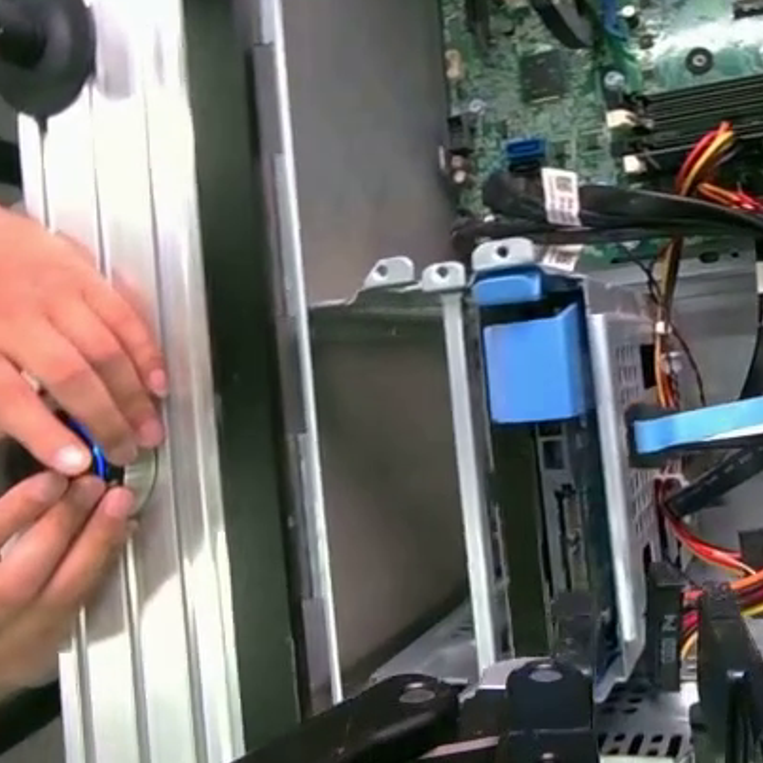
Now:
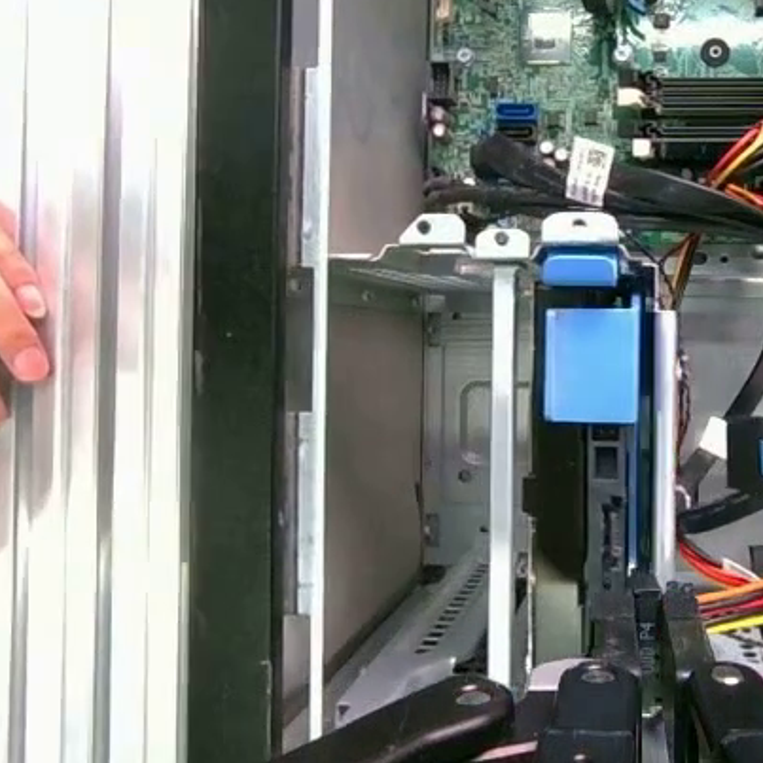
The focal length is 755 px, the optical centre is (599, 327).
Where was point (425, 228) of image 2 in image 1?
[383, 271]
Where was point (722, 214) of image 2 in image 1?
[689, 216]
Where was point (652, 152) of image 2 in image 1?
[643, 166]
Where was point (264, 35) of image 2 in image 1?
[236, 137]
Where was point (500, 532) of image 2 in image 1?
[472, 526]
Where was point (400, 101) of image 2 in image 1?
[417, 158]
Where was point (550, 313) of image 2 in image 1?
[487, 330]
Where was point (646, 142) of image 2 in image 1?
[634, 158]
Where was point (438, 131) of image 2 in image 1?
[459, 178]
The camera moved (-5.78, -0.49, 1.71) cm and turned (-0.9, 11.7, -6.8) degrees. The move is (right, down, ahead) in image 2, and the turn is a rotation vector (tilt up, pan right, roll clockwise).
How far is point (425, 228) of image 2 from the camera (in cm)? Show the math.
In image 1: (383, 271)
Lens distortion: small
Corrected for the turn = (383, 271) rotated by (0.9, -11.7, 6.8) degrees = (213, 217)
Shift in x = 213 - 425 = -212 px
Pixels from centre = 213 - 599 = -386 px
Depth = (focal length * move right - pixels from centre * move ahead) / shift = (755 * (-5.78) - (-386) * 1.71) / (-212) = (-4363.9 - (-660.06)) / (-212) = -3703.84 / (-212) = 17.5 cm
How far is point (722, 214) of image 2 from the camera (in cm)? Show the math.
In image 1: (689, 216)
Lens distortion: small
Corrected for the turn = (689, 216) rotated by (0.9, -11.7, 6.8) degrees = (548, 207)
Shift in x = 548 - 722 = -174 px
Pixels from centre = 548 - 599 = -51 px
Depth = (focal length * move right - pixels from centre * move ahead) / shift = (755 * (-5.78) - (-51) * 1.71) / (-174) = (-4363.9 - (-87.21)) / (-174) = -4276.69 / (-174) = 24.6 cm
